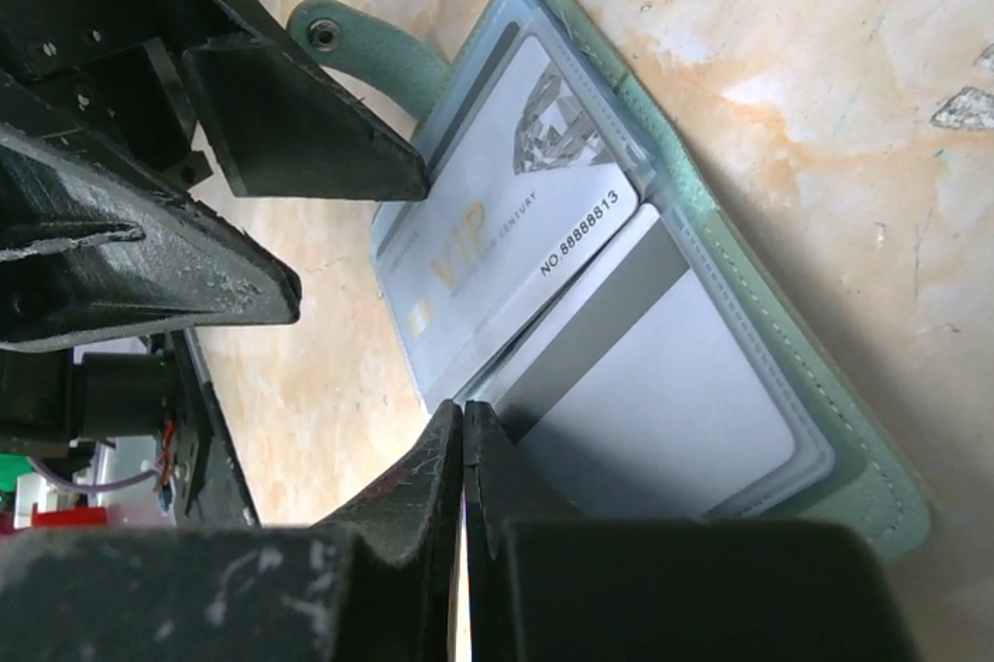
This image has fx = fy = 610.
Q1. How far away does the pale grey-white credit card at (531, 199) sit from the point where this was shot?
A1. Close to 14.0cm.

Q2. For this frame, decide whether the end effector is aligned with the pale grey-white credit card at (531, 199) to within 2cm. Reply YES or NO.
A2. NO

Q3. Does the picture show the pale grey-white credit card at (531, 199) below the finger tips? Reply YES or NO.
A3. NO.

